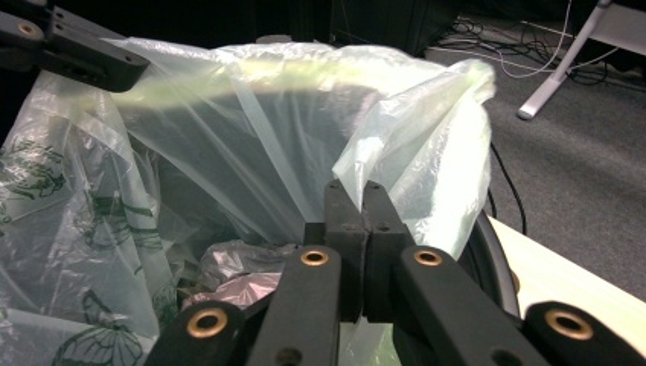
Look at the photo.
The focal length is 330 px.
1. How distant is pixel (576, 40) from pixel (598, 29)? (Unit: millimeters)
Somewhere around 84 mm.
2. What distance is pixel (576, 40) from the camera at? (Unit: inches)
Close to 58.6 in.
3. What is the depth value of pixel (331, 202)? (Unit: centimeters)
Pixel (331, 202) sits about 9.7 cm away.
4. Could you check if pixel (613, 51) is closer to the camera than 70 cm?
Nope.
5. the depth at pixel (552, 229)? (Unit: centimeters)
The depth is 117.8 cm.
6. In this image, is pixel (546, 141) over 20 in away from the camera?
Yep.
